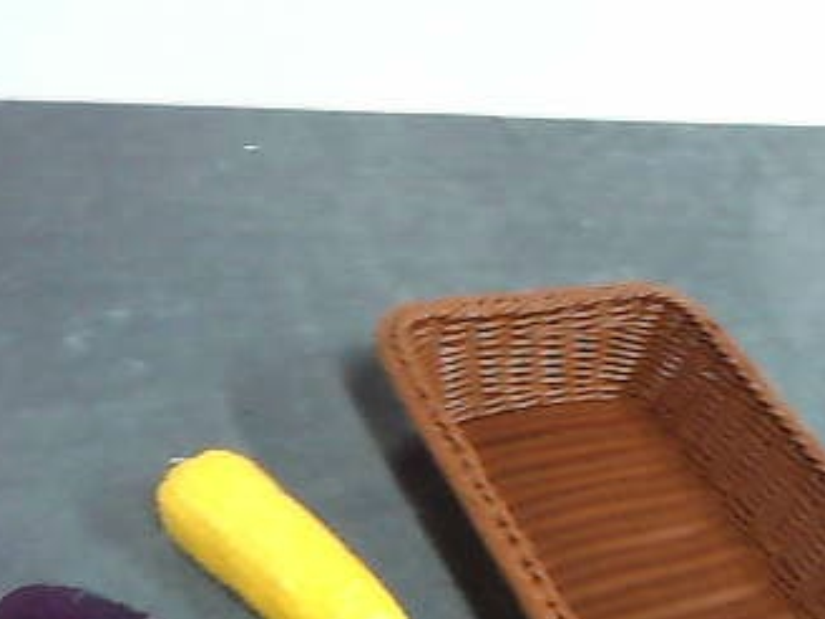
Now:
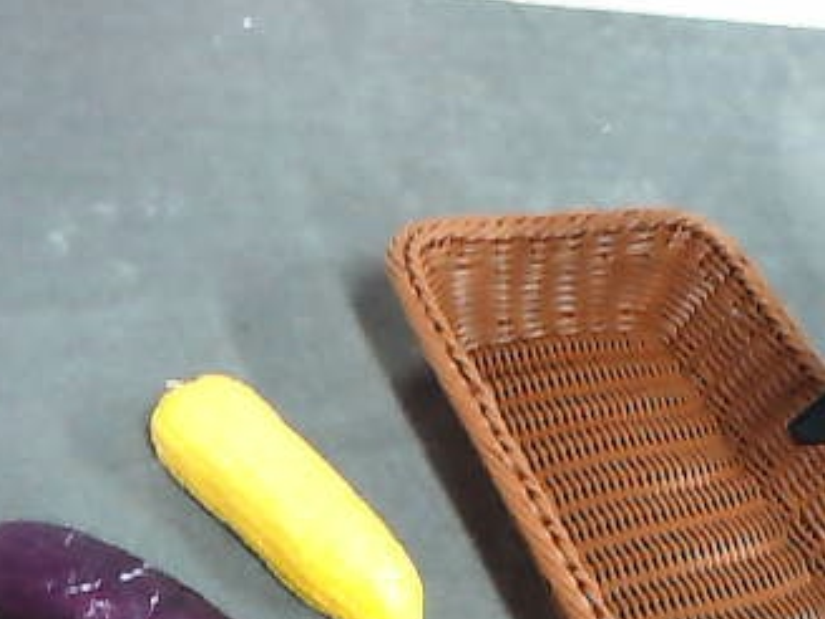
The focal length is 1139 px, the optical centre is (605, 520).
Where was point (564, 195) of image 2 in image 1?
[547, 281]
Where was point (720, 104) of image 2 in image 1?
[695, 196]
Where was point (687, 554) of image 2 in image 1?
[671, 598]
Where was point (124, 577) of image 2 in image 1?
out of view
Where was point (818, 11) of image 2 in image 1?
[786, 109]
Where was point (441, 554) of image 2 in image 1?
[433, 608]
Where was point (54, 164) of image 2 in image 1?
[71, 277]
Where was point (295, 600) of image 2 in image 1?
out of view
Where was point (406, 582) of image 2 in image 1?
out of view
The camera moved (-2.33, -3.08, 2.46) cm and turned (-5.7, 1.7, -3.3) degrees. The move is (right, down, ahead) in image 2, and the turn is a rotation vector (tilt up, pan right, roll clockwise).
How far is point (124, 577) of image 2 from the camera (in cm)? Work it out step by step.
Match in image 1: out of view, so can't triangulate
Depth: about 38.2 cm
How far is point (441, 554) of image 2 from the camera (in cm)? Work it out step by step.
Match in image 1: (433, 608)
Lens distortion: small
Without the rotation = (433, 608) rotated by (5.7, -1.7, 3.3) degrees = (397, 484)
Parallax in y = 484 - 554 = -70 px
Pixels from centre = 484 - 520 = -36 px
Depth = (focal length * move down - pixels from centre * move ahead) / parallax = (1139 * (-3.08) - (-36) * 2.46) / (-70) = (-3508.12 - (-88.56)) / (-70) = -3419.56 / (-70) = 48.9 cm
